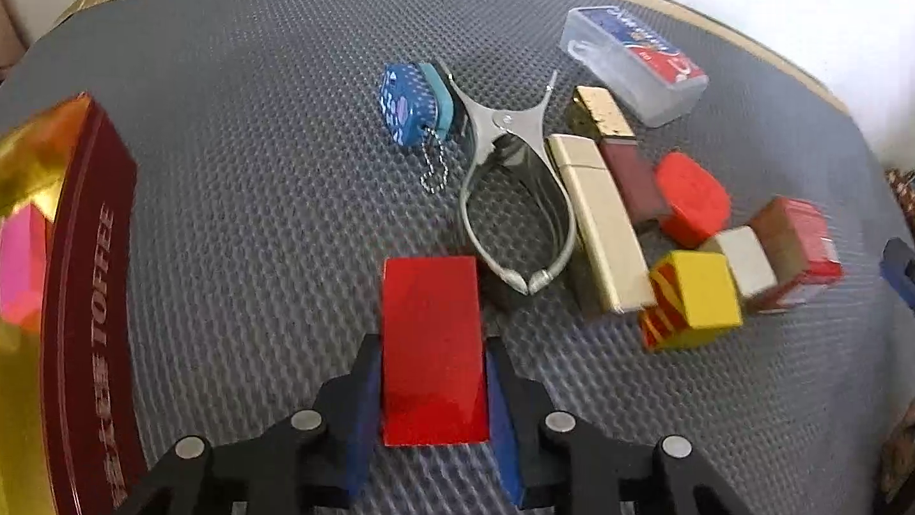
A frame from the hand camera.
**Judging by the image, how wide do you think the flat red block at pixel column 431, row 310 is (mm)?**
approx. 29mm

**Range to the grey mat at pixel column 247, row 183 (mm)?**
approx. 155mm

